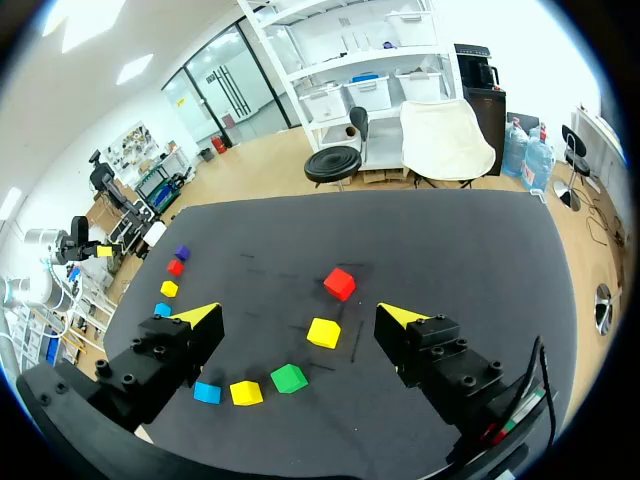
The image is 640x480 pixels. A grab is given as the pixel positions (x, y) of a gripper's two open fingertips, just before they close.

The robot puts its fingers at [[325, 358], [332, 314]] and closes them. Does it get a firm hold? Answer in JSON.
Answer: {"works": true}

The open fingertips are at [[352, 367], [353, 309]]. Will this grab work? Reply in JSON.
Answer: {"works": false, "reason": "misses"}

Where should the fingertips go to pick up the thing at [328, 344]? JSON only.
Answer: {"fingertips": [[307, 329], [348, 342]]}

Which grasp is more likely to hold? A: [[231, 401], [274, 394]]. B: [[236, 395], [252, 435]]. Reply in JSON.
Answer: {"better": "A", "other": "slips"}

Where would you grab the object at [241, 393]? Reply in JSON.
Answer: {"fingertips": [[244, 374], [259, 414]]}

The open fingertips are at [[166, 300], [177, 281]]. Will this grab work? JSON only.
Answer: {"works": true}

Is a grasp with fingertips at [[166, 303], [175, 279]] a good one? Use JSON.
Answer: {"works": true}

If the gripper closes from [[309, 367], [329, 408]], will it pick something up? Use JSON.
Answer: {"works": false, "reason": "slips"}

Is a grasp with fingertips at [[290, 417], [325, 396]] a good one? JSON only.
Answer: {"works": false, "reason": "misses"}

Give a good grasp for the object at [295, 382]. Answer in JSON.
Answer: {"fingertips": [[283, 365], [305, 394]]}

